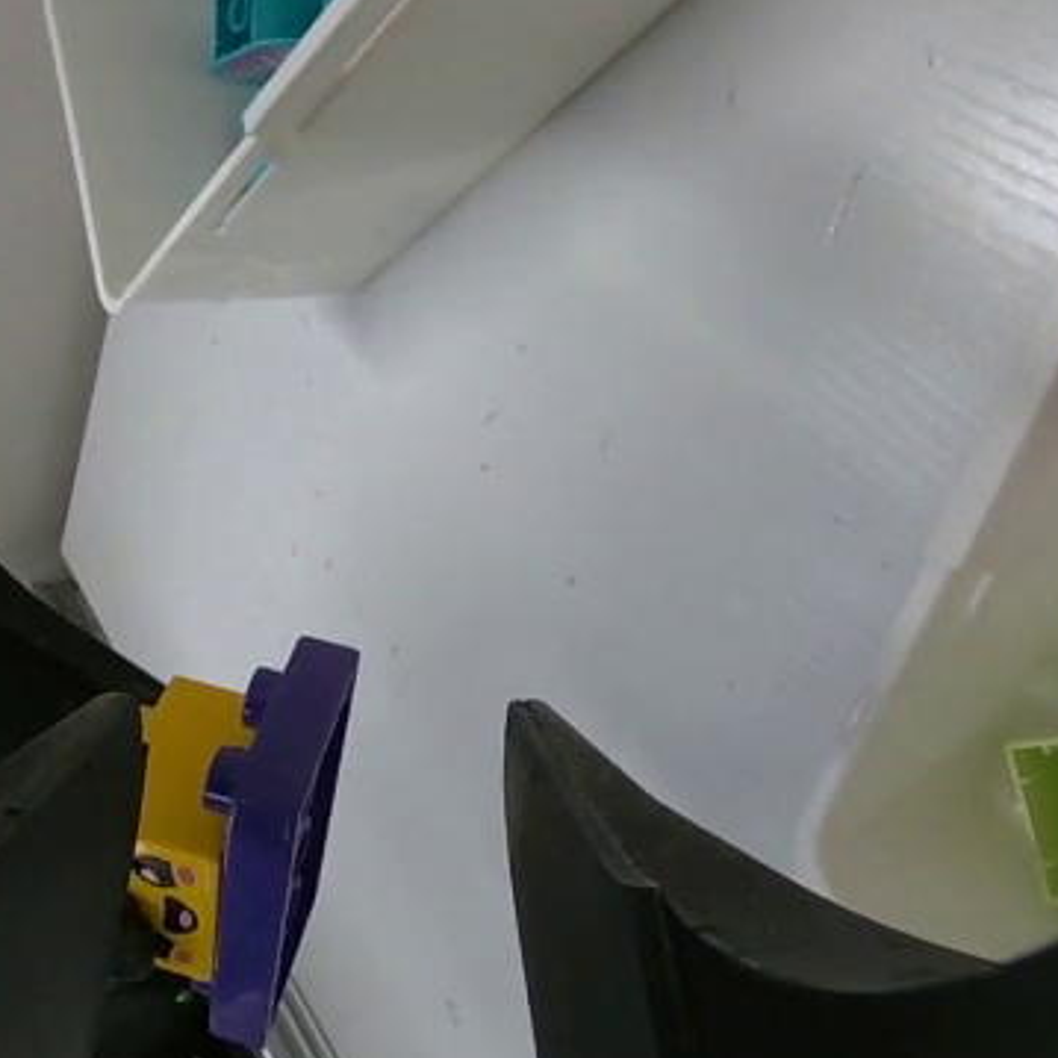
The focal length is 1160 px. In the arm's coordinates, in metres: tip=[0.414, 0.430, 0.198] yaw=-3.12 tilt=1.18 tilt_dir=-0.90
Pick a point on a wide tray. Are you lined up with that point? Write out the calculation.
Wide tray: pixel (396, 51)
Spot straight below the gripper: (1007, 643)
Gap right in the image ≈ -0.115 m
Gap up in the image ≈ 0.144 m
Image right, in the arm's axes = (cos(yaw), sin(yaw)) = (cos(-3.12), sin(-3.12)) = (-1.000, -0.022)
Image up, in the arm's axes = (-sin(yaw), cos(yaw)) = (0.022, -1.000)
Move = gap right × image right + gap up × image up = -0.115 × (-1.000, -0.022) + 0.144 × (0.022, -1.000) = (0.118, -0.141) m
Target = tip + move = (0.414, 0.430) + (0.118, -0.141) = (0.532, 0.289) m
Length of the move = √(0.118² + (-0.141)²) = 0.184 m
Lined up (within 0.02 m)? 0.184 ≥ 0.02, so no
